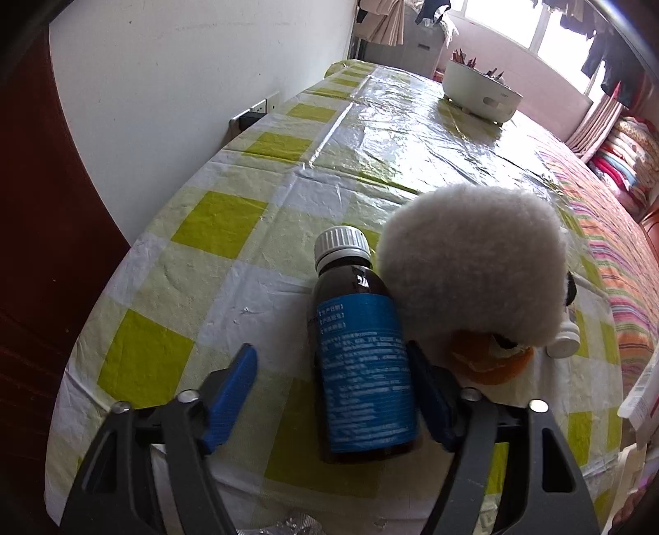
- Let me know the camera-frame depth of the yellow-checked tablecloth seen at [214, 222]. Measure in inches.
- 6.4 in
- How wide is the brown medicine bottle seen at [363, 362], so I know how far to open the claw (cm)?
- 3.9 cm
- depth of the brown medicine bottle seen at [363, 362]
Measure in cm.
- 8.9 cm
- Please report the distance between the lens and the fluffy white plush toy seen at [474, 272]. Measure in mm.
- 85 mm
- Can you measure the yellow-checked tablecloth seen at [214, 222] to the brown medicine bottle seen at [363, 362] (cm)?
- 13.8 cm
